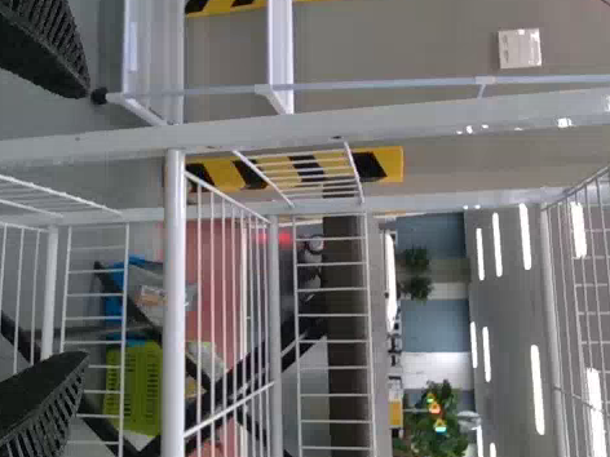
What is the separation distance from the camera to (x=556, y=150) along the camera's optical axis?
145.9 cm

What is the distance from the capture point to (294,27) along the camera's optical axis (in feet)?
5.578

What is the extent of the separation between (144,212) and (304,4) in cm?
136.8

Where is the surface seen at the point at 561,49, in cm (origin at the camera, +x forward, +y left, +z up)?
(150.0, -75.5, 52.8)

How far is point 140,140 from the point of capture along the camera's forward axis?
0.958ft

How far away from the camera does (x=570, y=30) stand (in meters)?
1.505

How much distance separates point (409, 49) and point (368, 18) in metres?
0.176

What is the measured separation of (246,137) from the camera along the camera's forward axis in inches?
11.18

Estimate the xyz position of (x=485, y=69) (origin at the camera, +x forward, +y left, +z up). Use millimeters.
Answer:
(1538, -544, 483)

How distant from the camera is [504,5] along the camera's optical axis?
1.562 m

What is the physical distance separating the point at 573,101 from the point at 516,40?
4.849 ft

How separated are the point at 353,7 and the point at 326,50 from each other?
6.89 inches

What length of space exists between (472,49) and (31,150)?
1.518 meters

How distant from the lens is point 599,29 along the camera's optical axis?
148.9 cm

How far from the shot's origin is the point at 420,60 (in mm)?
1585

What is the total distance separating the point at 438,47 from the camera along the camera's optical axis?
1580 millimetres

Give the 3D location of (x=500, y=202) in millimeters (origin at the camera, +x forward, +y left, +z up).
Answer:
(513, -196, 27)

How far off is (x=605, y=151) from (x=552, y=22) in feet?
1.390
